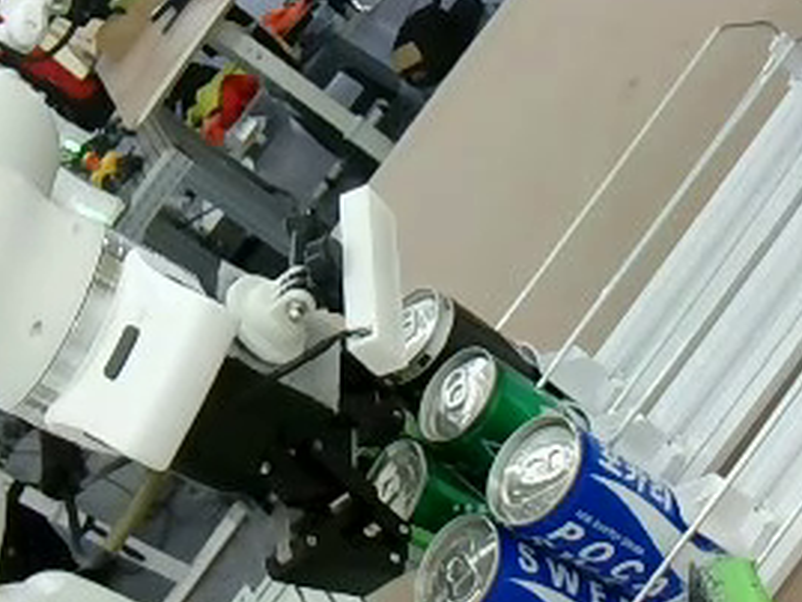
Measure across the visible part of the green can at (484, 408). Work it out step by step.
Actual size: about 5.3 cm
Edges: (444, 458), (514, 372)
Apparent size = sqrt((514 - 444)^2 + (458 - 372)^2) = 111 px
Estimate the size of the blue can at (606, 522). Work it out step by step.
Actual size: about 8.7 cm
Edges: (500, 448), (664, 563)
Apparent size = sqrt((664 - 500)^2 + (563 - 448)^2) = 200 px
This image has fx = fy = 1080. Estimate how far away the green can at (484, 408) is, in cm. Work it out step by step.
Depth = focal length * actual size / apparent size = 1080 * 5.3 / 111 = 51.6 cm
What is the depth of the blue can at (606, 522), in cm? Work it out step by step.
Depth = focal length * actual size / apparent size = 1080 * 8.7 / 200 = 47.0 cm
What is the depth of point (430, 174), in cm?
101.7
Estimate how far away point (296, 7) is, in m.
4.207
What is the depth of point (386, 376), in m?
0.569
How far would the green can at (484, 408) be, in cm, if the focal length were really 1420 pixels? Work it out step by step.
Depth = focal length * actual size / apparent size = 1420 * 5.3 / 111 = 67.8 cm
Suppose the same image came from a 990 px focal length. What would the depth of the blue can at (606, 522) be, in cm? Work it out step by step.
Depth = focal length * actual size / apparent size = 990 * 8.7 / 200 = 43.1 cm
